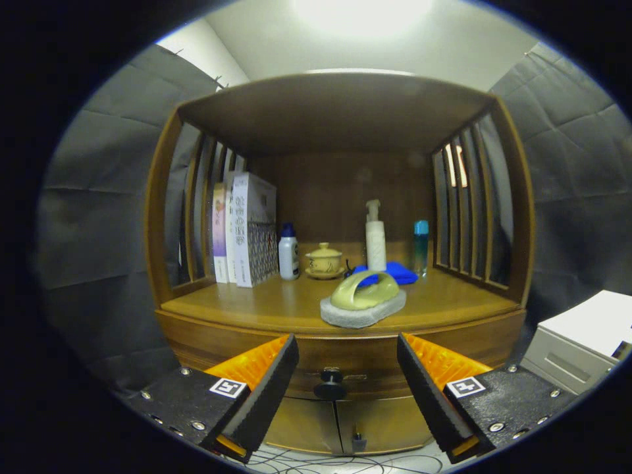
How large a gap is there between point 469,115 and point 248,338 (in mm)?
556

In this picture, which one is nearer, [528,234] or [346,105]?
[528,234]

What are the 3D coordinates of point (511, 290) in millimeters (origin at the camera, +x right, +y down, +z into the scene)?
(281, 88, 208)

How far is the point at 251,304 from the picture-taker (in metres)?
0.311

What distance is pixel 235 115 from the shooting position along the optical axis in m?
0.334

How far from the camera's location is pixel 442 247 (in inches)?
19.72

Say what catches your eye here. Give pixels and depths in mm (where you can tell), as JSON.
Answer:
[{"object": "drawer", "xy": [355, 359], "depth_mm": 206}, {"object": "wooden cabinet", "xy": [184, 197]}, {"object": "white pump bottle", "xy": [374, 240], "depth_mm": 487}, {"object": "yellow-green handle", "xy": [363, 301], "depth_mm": 239}, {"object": "blue cap", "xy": [288, 230], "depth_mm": 476}, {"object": "blue cloth", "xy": [397, 271], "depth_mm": 427}]

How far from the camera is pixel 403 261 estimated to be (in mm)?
562

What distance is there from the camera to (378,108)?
324 millimetres

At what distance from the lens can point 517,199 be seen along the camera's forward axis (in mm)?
194

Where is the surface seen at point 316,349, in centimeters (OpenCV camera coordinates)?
(-0.3, 14.4, 21.2)

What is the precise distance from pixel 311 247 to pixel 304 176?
0.763 feet

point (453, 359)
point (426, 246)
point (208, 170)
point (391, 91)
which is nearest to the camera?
point (453, 359)

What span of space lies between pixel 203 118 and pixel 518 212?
56.5 centimetres

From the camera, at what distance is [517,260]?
7.88 inches

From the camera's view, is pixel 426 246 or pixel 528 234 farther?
pixel 426 246

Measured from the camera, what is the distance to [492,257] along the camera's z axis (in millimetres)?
279

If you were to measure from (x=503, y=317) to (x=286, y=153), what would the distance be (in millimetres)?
652
